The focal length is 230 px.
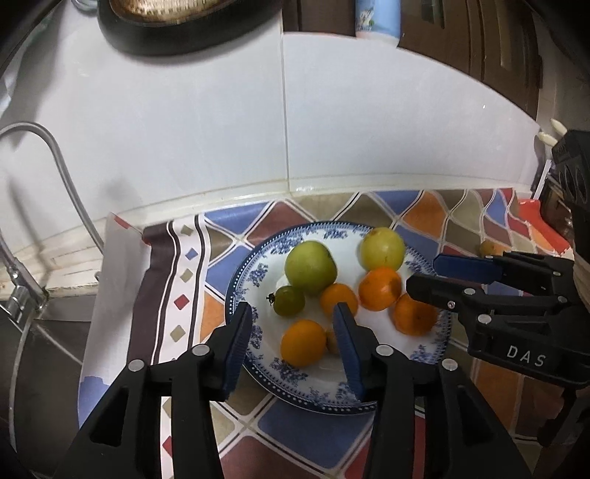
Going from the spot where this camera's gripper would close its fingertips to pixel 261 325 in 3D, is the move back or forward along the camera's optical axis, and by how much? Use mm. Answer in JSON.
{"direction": "forward", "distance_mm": 58}

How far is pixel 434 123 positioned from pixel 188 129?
0.33 meters

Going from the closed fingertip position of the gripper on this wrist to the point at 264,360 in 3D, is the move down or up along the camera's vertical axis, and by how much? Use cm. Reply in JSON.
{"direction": "down", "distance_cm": 5.1}

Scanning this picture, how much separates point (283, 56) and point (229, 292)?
251 millimetres

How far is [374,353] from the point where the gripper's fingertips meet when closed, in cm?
6.5

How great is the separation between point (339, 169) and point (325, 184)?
0.03 m

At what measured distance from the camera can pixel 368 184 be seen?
29.6 centimetres

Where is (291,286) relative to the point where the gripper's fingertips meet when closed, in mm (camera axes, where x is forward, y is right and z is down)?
(70, -1, -3)

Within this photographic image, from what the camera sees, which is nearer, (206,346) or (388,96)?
(206,346)

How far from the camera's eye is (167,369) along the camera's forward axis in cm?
6.9

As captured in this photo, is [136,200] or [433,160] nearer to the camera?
[136,200]

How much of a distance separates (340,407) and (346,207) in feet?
0.74

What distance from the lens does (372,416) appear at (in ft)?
0.42

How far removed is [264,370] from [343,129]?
0.27 meters

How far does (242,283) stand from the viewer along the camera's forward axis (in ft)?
0.72

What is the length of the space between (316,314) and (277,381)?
0.237 ft

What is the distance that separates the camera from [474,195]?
296mm

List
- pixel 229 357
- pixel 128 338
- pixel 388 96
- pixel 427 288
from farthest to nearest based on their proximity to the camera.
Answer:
pixel 388 96 > pixel 128 338 > pixel 427 288 > pixel 229 357

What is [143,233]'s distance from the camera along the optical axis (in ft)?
0.81

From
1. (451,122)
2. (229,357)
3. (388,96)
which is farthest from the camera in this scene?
(451,122)

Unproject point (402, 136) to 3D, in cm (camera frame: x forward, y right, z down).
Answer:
(25.6, 15.1, -15.6)

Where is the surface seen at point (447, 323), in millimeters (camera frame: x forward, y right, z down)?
(169, 147, 69)

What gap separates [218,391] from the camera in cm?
6.4

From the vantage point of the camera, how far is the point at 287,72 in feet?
0.62

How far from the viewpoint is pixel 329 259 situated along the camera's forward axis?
0.663 feet

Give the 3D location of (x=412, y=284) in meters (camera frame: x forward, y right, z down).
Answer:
(0.135, 0.080, 0.023)

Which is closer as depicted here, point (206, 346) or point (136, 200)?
point (206, 346)
